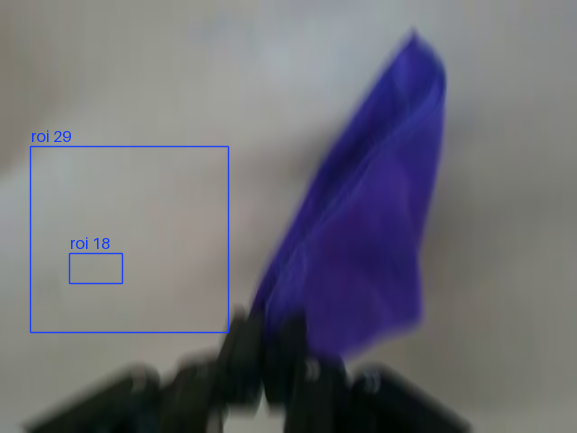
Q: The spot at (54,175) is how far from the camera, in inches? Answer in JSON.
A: {"estimate_in": 11.9}
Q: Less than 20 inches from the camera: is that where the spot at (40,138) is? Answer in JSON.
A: {"estimate": true}
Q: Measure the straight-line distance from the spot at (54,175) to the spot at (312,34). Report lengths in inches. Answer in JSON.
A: {"estimate_in": 9.7}
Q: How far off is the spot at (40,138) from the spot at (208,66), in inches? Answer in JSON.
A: {"estimate_in": 6.4}
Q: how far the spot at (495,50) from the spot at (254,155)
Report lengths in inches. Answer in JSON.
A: {"estimate_in": 7.1}
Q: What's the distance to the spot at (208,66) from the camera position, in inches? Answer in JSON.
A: {"estimate_in": 10.1}
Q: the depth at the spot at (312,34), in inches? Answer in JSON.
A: {"estimate_in": 9.5}
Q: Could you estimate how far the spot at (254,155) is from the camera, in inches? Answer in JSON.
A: {"estimate_in": 10.7}
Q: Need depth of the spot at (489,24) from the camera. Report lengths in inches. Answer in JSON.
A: {"estimate_in": 8.9}
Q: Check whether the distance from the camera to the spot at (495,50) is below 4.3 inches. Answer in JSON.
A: {"estimate": false}
